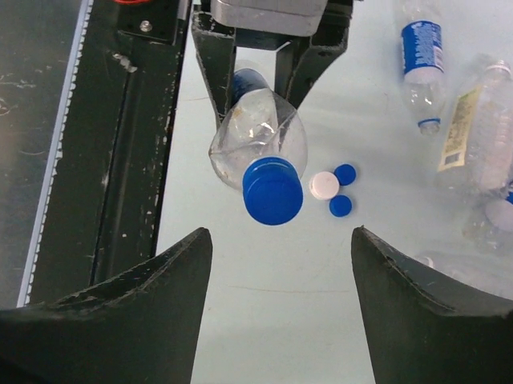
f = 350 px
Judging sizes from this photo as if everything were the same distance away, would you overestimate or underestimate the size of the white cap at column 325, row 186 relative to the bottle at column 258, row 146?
underestimate

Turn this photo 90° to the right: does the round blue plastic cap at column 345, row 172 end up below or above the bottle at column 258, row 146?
below

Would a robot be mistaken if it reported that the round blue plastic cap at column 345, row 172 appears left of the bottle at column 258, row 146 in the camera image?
yes

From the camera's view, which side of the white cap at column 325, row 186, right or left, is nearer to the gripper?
left

